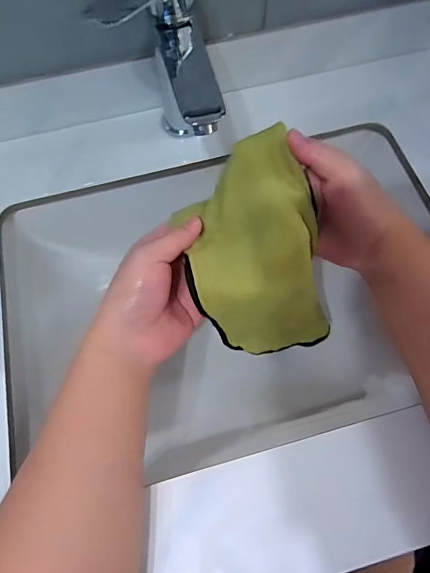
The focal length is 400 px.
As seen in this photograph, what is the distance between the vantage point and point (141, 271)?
0.314m

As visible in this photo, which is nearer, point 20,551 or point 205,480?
point 20,551

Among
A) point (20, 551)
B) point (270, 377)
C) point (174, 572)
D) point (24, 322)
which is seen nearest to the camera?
point (20, 551)

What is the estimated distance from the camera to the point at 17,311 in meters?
0.405

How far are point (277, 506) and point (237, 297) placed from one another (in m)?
0.164

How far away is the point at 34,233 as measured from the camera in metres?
0.458

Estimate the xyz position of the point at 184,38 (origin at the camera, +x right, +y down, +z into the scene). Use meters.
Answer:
(-0.027, -0.221, 0.361)

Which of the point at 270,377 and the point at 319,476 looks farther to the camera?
the point at 270,377

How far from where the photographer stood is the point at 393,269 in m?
0.320

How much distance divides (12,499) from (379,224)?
1.066ft

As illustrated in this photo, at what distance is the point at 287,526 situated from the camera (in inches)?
11.99

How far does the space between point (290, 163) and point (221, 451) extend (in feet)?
0.877

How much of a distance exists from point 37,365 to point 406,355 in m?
0.342

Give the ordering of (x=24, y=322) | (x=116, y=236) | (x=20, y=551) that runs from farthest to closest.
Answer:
(x=116, y=236) > (x=24, y=322) > (x=20, y=551)

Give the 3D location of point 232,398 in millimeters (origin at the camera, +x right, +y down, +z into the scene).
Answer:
(20, 124, 447)

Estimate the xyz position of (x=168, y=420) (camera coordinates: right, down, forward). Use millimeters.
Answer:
(-49, 141, 427)

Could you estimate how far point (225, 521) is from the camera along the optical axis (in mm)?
307

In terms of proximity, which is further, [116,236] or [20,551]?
[116,236]

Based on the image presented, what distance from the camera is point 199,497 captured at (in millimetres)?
312

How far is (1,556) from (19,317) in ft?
0.718

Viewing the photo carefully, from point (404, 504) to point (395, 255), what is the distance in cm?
18.9

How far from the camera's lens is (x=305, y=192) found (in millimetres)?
341

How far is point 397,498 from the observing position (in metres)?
0.306
